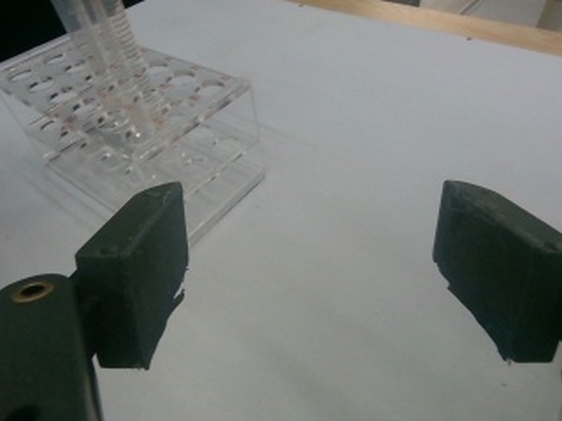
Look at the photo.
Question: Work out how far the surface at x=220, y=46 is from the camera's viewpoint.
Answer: It's about 40.1 cm away.

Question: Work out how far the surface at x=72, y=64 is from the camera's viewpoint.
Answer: It's about 24.7 cm away.

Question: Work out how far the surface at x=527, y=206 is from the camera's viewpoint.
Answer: It's about 22.5 cm away.

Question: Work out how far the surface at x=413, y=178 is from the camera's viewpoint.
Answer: It's about 24.8 cm away.

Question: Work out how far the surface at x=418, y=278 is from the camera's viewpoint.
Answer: It's about 19.9 cm away.

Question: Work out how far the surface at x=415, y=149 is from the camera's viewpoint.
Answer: It's about 26.7 cm away.

